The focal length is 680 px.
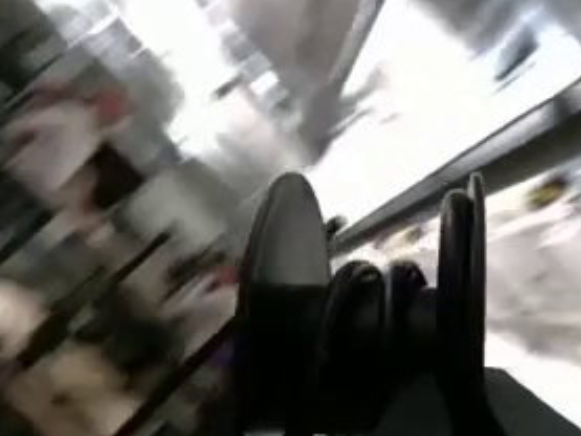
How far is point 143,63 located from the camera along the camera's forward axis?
179.51 inches

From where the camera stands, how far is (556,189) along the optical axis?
348.5 centimetres

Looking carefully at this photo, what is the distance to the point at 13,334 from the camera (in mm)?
2480

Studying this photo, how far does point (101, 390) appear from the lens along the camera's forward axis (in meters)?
2.714

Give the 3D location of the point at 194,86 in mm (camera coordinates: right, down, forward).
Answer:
(-588, -818, 4527)

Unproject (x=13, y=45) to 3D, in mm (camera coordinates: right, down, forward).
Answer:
(-1608, -1007, 4386)

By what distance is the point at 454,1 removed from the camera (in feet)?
9.430

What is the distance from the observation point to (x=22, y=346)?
247.1 centimetres

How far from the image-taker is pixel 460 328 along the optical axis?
9.7 cm

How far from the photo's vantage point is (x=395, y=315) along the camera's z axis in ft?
0.364
